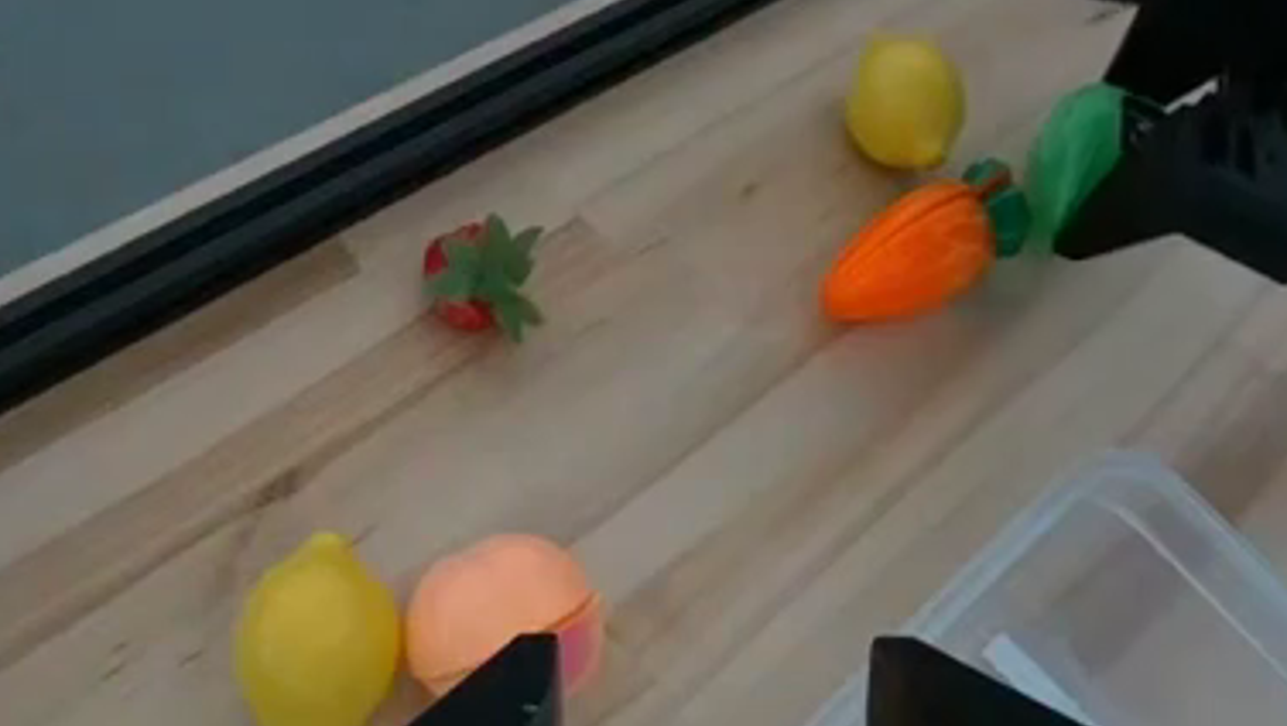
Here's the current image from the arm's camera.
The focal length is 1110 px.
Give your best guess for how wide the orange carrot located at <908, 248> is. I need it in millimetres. Approx. 39 millimetres
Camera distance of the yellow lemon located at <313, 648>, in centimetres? Approx. 27.9 centimetres
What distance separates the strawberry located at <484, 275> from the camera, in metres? Approx. 0.347 metres
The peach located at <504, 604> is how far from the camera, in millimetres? Approx. 288 millimetres
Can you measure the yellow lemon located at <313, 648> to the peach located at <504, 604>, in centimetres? Approx. 4.9 centimetres
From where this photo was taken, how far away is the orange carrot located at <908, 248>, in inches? Approx. 15.0 inches
